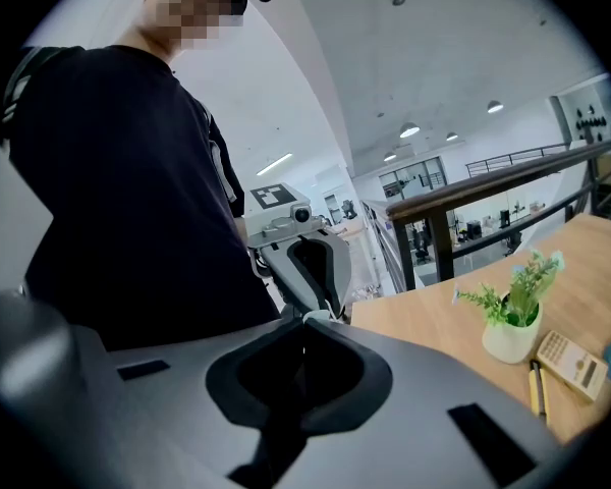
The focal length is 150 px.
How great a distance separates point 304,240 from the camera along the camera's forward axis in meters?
0.18

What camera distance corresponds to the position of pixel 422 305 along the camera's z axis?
13.67 inches

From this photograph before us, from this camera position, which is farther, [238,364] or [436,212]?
[436,212]

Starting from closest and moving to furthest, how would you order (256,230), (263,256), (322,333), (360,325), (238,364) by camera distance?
1. (238,364)
2. (322,333)
3. (263,256)
4. (256,230)
5. (360,325)

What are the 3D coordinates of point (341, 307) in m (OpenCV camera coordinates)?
(0.029, 0.050, 0.115)

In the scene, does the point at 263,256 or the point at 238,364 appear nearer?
the point at 238,364

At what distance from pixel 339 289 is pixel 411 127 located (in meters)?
4.03

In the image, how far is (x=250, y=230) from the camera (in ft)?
0.61

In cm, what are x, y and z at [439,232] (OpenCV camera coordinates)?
(47.1, -4.1, 43.8)

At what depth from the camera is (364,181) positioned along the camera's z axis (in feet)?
17.82

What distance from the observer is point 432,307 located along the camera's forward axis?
1.054 ft

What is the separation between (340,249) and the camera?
165 mm

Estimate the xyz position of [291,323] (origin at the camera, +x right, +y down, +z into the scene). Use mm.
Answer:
(-10, 56, 103)

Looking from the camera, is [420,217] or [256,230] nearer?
[256,230]

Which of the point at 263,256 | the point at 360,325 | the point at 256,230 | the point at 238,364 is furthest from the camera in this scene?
the point at 360,325

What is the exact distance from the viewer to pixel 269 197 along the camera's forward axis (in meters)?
0.20

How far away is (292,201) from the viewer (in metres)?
0.20

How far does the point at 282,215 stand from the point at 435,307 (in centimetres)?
43.8

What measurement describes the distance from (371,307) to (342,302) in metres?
0.40

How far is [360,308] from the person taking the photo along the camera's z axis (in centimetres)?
45.9

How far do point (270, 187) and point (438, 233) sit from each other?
56.8cm

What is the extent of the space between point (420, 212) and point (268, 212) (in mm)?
496
